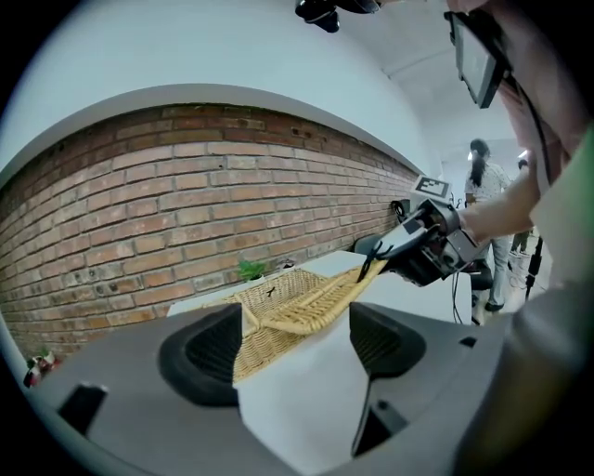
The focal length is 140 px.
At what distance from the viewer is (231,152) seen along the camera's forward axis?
1.446 ft

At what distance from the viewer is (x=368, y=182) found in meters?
0.90

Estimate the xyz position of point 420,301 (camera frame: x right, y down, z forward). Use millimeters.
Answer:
(316, 165, 272)

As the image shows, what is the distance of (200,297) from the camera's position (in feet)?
1.34

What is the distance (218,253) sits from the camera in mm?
450

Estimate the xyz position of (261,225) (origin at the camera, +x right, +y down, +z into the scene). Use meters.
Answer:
(-0.140, -0.046, 0.527)

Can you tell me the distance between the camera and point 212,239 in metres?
0.44

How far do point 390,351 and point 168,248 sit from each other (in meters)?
0.56

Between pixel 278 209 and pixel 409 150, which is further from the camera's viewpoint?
pixel 409 150

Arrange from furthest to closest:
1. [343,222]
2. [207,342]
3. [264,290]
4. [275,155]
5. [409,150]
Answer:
1. [409,150]
2. [343,222]
3. [275,155]
4. [264,290]
5. [207,342]

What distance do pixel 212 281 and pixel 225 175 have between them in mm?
379

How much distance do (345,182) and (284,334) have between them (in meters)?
0.80

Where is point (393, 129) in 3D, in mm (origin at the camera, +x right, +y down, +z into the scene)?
(855, -959, 915)

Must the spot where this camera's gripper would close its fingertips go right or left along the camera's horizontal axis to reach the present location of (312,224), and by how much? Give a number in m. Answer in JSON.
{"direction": "right", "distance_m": 0.061}

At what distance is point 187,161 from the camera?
0.36m

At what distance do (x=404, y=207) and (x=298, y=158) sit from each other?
38.37 inches

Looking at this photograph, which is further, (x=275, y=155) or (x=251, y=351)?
(x=275, y=155)

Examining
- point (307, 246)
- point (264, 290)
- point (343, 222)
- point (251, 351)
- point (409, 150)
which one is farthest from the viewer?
point (409, 150)

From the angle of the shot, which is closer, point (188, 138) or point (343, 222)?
point (188, 138)

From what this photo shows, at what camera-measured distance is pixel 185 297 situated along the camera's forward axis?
1.279 ft

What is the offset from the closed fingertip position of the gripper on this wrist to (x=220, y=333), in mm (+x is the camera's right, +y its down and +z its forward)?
(-47, -5, -52)

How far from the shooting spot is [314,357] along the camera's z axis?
0.20m

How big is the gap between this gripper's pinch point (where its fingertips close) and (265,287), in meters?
0.22

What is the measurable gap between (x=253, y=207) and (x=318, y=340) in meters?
0.46

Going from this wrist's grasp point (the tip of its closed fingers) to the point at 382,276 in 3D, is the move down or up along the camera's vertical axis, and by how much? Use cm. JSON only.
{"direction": "down", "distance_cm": 8.1}

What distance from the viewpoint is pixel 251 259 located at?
0.52m

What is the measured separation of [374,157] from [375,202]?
0.37m
